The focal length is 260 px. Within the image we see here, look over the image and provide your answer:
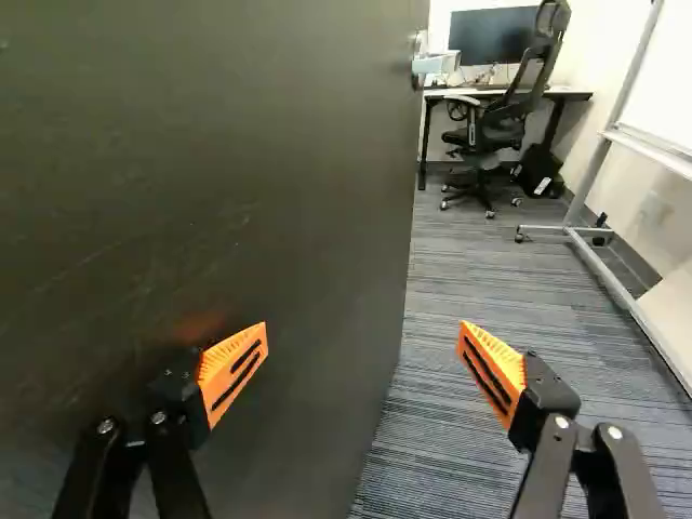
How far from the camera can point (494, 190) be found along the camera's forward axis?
2.446 meters

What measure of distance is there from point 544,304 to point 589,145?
150.8 cm

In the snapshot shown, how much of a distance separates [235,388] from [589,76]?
3.061 m

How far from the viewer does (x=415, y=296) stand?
4.624ft

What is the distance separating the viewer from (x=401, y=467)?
2.687ft

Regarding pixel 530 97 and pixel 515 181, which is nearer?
pixel 530 97

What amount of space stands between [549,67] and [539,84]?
0.096 m

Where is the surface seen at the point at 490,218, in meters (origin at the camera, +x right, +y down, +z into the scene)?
(1.072, -0.409, 2.029)

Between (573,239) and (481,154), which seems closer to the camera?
(573,239)

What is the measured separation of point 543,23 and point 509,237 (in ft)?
4.084

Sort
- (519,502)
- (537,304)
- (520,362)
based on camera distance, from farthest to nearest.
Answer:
(537,304)
(520,362)
(519,502)

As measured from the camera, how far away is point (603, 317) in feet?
3.992

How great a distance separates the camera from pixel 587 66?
1.970 m

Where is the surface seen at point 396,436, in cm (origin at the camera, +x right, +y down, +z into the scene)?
(14.4, 58.0, 89.2)

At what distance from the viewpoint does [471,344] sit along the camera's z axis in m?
0.161

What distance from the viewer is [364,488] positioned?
78.6 cm

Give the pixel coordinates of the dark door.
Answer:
[216,194]

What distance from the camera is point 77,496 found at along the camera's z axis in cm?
7.5
